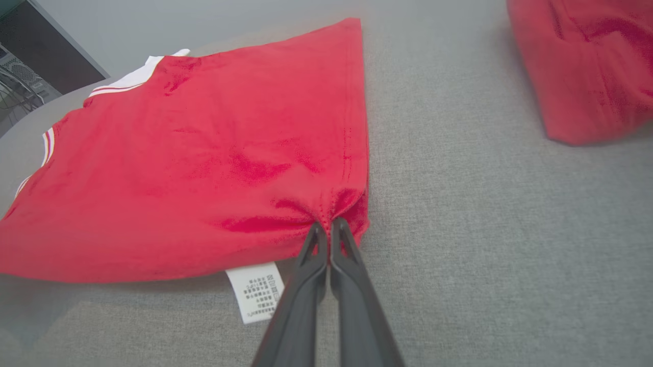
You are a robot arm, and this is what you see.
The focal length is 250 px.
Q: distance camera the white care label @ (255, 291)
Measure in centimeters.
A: About 15.0 centimeters from the camera.
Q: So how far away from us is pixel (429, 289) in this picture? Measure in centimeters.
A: Maybe 13.9 centimeters.
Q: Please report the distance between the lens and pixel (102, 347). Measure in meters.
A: Roughly 0.175 meters.
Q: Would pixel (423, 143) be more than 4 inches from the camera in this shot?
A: Yes.
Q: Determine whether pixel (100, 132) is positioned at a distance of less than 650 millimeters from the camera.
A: Yes.
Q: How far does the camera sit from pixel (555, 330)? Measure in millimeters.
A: 117 millimeters, roughly.
